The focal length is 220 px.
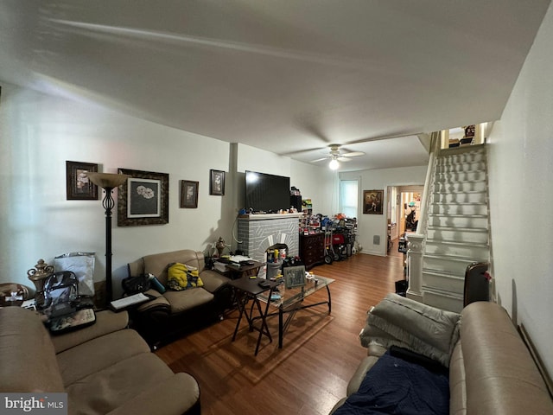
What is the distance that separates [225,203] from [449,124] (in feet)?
11.4

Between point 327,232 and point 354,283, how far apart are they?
1.82 metres

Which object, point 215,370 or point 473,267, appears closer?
point 215,370

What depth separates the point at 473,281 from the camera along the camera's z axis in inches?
93.4

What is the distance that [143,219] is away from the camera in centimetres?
286

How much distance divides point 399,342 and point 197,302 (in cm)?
205

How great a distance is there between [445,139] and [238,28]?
215 inches

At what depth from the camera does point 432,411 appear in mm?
1093

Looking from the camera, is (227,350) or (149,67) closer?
(149,67)

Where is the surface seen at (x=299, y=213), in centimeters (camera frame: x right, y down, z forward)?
(53, 13, 503)

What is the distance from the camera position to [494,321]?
47.2 inches

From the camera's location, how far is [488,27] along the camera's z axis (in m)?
1.23

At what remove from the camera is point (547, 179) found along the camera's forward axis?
114 centimetres

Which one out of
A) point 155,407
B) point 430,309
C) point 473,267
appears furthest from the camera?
point 473,267

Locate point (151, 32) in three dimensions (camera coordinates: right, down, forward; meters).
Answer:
(-0.76, -1.07, 1.33)

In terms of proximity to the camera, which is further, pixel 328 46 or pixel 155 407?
pixel 328 46

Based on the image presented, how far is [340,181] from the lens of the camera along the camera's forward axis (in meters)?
7.38

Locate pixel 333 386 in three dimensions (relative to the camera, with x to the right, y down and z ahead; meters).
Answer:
(0.49, 1.51, 1.84)

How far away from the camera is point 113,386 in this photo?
52.2 inches

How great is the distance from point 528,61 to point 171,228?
3.86 metres

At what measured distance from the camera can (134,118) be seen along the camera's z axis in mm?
2752

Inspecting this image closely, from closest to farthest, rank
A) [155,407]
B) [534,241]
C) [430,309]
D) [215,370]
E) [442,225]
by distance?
[155,407], [534,241], [430,309], [215,370], [442,225]

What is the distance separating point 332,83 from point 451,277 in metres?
3.02
